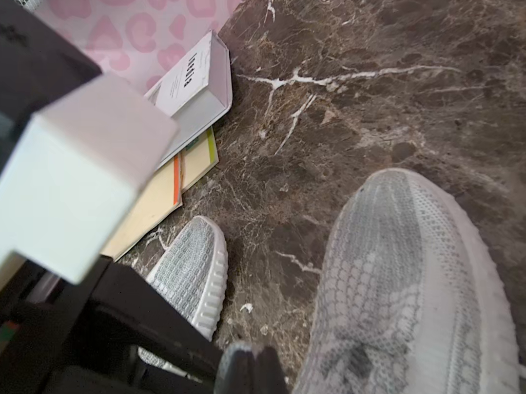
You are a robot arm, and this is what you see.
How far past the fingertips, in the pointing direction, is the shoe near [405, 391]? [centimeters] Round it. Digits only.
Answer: 2
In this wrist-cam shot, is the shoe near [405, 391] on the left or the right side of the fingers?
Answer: right
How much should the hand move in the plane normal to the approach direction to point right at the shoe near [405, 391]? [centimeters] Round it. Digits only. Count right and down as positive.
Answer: (6, 4)
